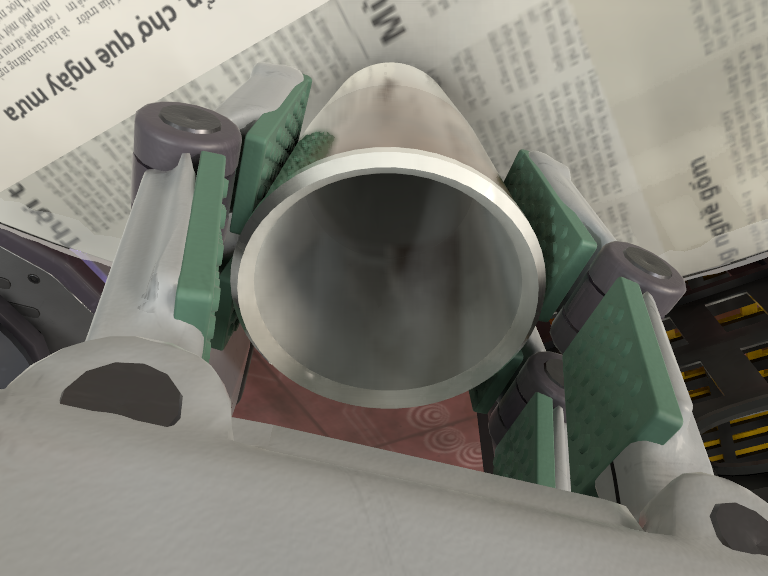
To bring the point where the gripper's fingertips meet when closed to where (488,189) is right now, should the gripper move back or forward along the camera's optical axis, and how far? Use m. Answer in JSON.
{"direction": "back", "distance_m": 0.041}

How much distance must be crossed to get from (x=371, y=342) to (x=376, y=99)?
59 millimetres

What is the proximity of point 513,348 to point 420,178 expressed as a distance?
0.101 metres

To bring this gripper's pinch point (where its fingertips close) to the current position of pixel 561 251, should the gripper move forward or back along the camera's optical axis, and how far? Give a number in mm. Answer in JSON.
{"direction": "back", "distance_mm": 29}

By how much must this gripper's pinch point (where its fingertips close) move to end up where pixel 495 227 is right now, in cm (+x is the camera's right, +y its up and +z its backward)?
(2.6, 0.0, 0.3)

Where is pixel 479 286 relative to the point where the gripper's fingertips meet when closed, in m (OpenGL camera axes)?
(0.023, -0.014, -0.001)

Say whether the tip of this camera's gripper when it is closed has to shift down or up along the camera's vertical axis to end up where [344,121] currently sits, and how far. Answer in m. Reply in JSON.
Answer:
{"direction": "up", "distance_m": 0.020}

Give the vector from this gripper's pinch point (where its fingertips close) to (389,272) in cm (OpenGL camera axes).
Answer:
(0.0, -1.0, -2.7)

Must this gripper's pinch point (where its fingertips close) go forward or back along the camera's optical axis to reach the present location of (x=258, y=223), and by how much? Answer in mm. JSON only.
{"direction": "back", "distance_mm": 38}

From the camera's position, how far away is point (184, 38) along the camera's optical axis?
7.09 inches

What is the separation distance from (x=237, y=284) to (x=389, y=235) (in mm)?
80

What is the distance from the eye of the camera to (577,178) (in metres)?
0.207

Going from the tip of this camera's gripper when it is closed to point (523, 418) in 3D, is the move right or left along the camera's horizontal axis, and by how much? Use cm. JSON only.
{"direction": "right", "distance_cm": 2.7}

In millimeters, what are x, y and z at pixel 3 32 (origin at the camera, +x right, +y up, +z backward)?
(-133, 89, -180)

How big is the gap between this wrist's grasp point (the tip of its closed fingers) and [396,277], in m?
0.028

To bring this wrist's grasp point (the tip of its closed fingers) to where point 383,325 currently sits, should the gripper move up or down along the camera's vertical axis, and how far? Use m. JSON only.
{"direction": "down", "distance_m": 0.024}

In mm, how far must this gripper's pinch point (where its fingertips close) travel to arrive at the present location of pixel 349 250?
33

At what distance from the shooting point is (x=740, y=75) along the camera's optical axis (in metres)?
0.183

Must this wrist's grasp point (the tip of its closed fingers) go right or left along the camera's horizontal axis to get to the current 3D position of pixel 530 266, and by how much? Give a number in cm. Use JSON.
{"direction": "right", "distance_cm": 2.6}

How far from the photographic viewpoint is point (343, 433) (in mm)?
859
